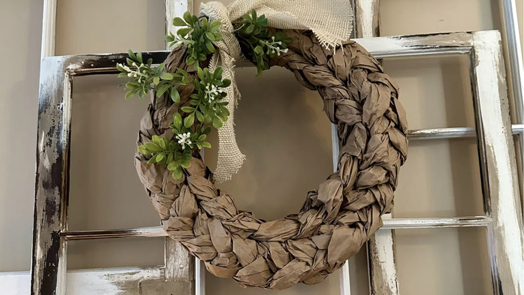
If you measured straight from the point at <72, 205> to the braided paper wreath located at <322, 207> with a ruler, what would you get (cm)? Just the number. 49.1
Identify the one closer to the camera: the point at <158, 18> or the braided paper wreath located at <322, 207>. braided paper wreath located at <322, 207>
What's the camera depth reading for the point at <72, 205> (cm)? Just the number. 110.0
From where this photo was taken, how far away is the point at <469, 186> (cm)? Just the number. 107.4
